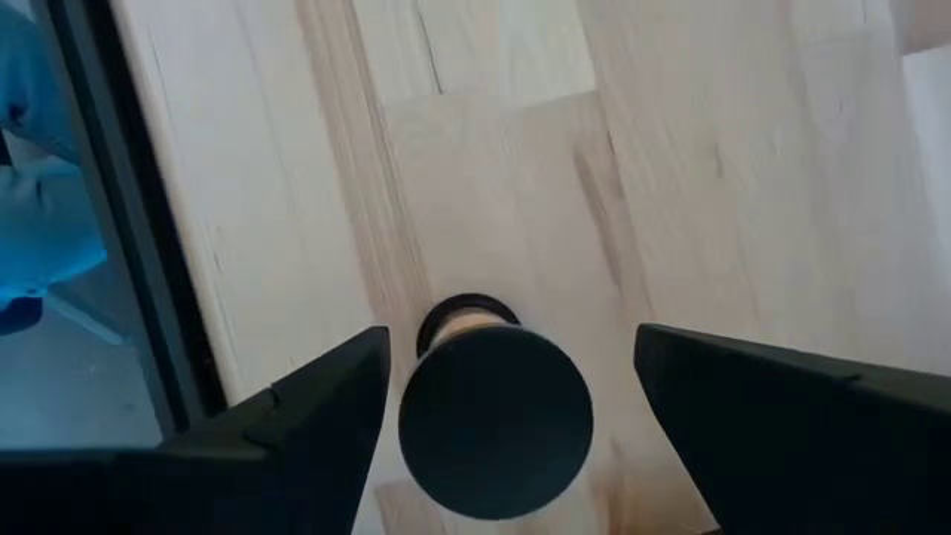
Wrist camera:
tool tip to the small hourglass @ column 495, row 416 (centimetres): 1.7
